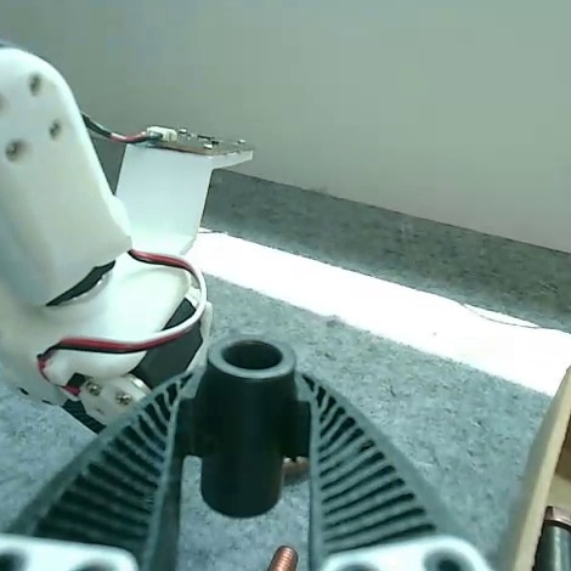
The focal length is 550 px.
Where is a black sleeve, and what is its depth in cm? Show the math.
Position in the image: (241, 419)
Edges: (249, 338), (249, 516)
Span in pixels = 516 - 338 = 178 px
Physical span ≈ 4.0 cm
Depth = focal length × physical span / span in pixels = 550 × 4.0 / 178 = 12.4 cm
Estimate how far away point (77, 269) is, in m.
0.15
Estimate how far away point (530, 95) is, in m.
0.40
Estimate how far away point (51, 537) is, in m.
0.07
